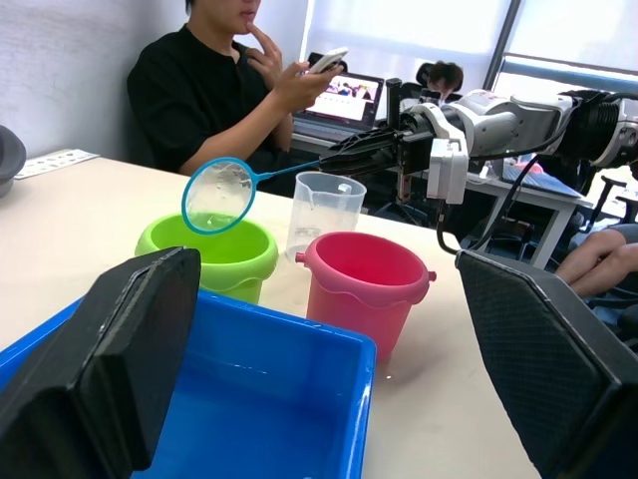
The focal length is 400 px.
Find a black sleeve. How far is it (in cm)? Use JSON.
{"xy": [173, 124], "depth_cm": 87.5}
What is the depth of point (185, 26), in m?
0.933
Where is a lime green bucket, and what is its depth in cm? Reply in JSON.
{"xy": [226, 268], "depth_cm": 32.4}
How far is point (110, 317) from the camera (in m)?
0.061
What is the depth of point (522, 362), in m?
0.070
